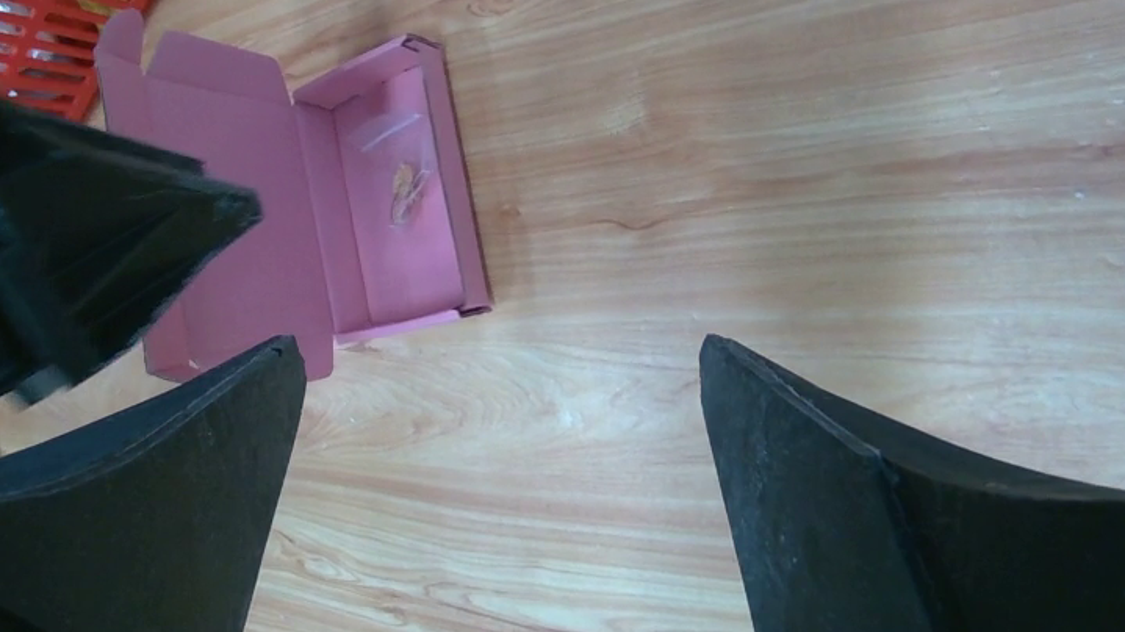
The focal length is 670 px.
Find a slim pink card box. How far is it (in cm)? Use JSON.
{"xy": [334, 279], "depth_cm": 33.6}
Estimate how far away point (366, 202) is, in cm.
35.1
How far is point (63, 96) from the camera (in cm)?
44.6
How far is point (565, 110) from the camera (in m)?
0.290
